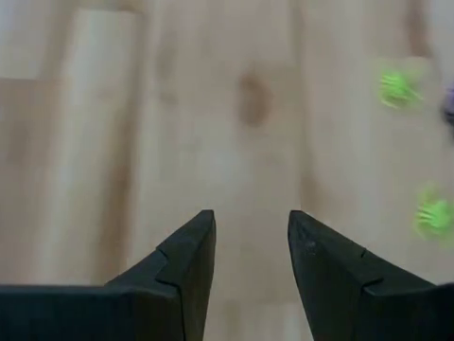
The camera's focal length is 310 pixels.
Robot self-check: advance 74 millimetres in gripper direction; still short of the green spider at (398, 93)?

Yep

I need to line up with the green spider at (398, 93). How far sideways?

95 millimetres right

